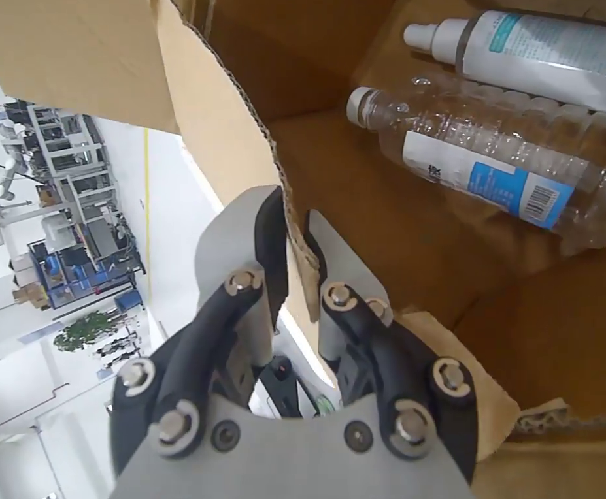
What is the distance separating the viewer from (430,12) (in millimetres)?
220

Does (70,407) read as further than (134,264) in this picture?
Yes

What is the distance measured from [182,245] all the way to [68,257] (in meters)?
3.28

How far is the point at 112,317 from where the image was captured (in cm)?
610.8

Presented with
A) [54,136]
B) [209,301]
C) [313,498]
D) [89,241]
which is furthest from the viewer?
[89,241]

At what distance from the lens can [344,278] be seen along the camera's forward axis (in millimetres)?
99

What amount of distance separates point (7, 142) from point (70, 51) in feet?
18.19

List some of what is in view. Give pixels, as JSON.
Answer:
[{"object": "clear plastic bottle", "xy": [496, 161]}, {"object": "white spray bottle", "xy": [542, 59]}]

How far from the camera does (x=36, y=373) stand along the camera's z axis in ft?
19.72

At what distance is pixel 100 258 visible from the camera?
4.84m

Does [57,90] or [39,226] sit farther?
[39,226]

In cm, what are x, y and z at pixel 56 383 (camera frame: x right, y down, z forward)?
(-492.0, 268.8, 615.7)

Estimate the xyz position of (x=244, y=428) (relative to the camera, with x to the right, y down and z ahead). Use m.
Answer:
(-0.011, 0.035, 0.064)

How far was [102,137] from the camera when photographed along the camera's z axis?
13.122ft

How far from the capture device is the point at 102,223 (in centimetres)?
489.7

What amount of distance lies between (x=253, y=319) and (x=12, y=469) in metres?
8.97

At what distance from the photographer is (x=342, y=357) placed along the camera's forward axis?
8.8 cm

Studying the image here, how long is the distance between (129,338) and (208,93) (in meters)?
7.58
